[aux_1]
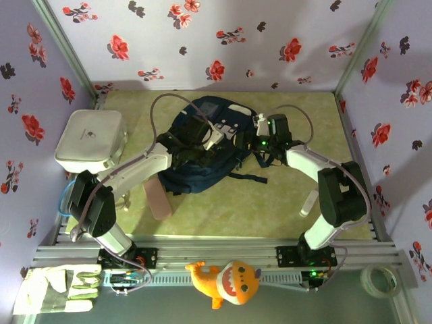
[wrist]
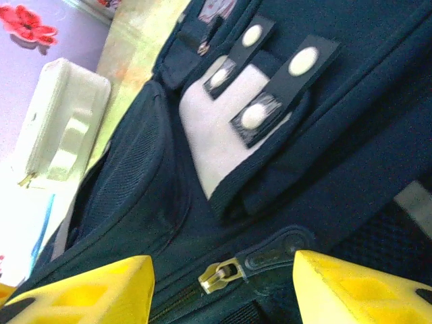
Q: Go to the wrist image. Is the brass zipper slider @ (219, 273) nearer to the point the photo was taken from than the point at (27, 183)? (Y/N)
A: Y
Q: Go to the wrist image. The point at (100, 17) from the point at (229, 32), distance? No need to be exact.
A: 651 mm
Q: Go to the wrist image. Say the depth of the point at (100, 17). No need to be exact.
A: 687 mm
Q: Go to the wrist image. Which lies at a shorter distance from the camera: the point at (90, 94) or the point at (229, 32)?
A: the point at (229, 32)
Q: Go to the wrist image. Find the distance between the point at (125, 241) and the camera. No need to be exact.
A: 129 mm
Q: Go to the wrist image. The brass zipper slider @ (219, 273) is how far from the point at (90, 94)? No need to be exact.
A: 486 mm
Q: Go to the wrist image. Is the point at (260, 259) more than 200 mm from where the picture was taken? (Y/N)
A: N
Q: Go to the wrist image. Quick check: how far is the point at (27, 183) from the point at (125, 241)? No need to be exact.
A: 434 mm
